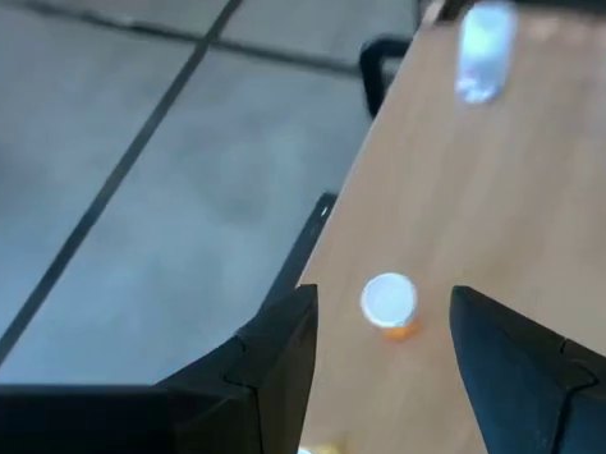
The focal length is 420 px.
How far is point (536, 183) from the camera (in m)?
0.282
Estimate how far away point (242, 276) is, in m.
1.383
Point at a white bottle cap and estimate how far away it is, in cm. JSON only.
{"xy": [390, 293], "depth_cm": 20.7}
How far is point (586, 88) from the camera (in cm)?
30.3
